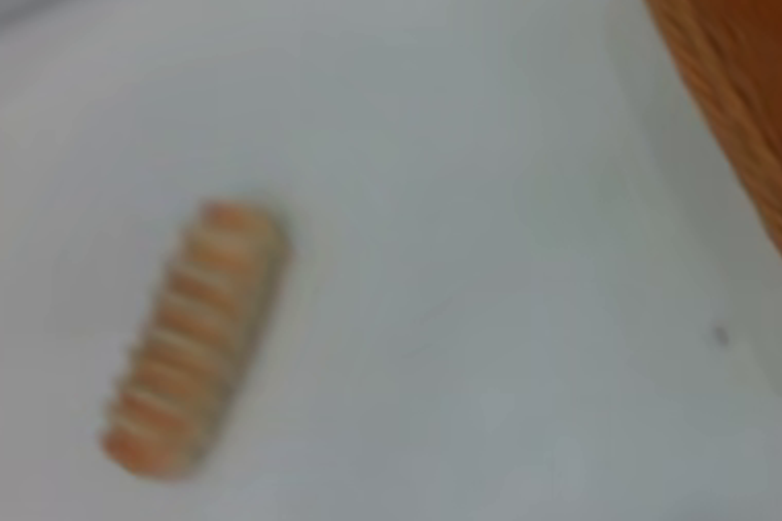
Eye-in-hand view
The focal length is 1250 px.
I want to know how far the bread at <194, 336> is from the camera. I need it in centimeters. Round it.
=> 59
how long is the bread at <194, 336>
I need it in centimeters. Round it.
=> 14
